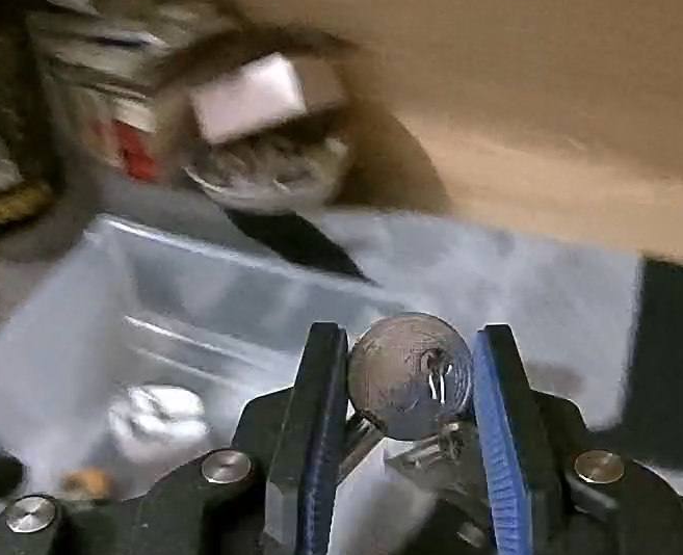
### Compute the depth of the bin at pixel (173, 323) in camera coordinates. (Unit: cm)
32.1

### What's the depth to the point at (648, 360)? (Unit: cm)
31.1

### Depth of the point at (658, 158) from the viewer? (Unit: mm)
358

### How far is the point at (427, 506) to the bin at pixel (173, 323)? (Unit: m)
0.154

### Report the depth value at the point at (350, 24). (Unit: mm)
389

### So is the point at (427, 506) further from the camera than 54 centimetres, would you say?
No

